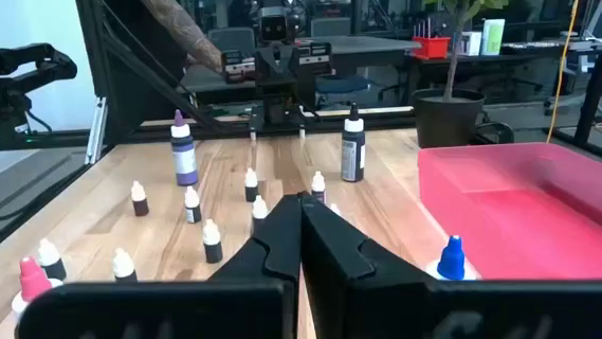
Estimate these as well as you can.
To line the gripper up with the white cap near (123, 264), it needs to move 15.0 cm left.
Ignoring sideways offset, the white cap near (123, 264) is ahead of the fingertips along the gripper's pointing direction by 16.9 cm.
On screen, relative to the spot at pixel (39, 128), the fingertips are lower.
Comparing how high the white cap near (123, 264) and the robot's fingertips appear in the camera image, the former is lower.
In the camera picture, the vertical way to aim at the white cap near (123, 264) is down.
